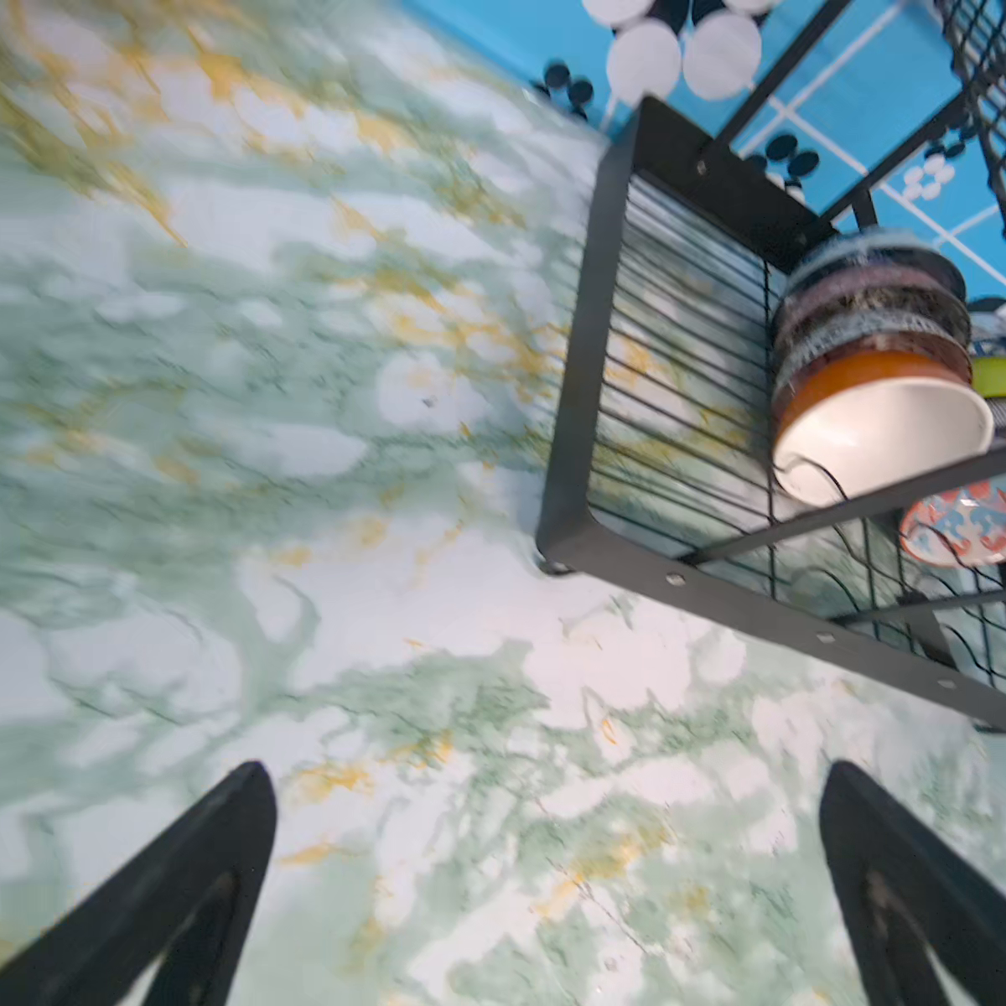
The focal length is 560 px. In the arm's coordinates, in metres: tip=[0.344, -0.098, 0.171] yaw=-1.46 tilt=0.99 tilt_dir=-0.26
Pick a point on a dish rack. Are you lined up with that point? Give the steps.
Dish rack: at (669, 515)
Spot straight below the gripper: (345, 770)
Error right in the image ≈ 0.174 m
Error up in the image ≈ 0.128 m
Image right, in the arm's axes = (cos(yaw), sin(yaw)) = (cos(-1.46), sin(-1.46)) = (0.111, -0.994)
Image up, in the arm's axes = (-sin(yaw), cos(yaw)) = (0.994, 0.111)
Move = error right × image right + error up × image up = 0.174 × (0.111, -0.994) + 0.128 × (0.994, 0.111) = (0.147, -0.159) m
Target = tip + move = (0.344, -0.098) + (0.147, -0.159) = (0.491, -0.257) m
Length of the move = √(0.147² + (-0.159)²) = 0.217 m
Lined up (within 0.02 m)? 0.217 ≥ 0.02, so no
